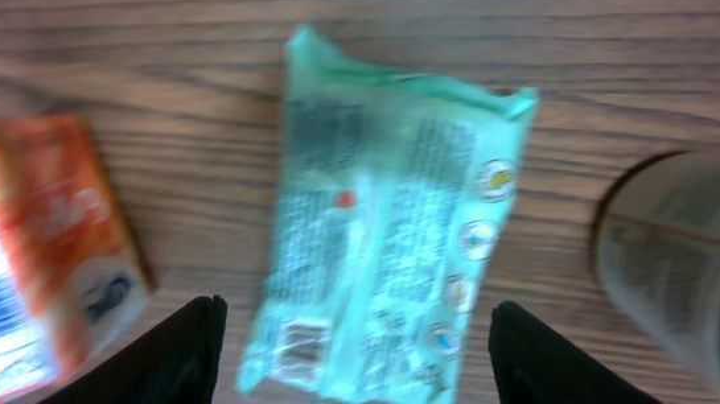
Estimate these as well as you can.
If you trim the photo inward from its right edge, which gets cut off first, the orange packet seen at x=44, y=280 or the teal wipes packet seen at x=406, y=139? The teal wipes packet
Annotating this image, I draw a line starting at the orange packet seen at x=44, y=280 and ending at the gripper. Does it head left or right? Right
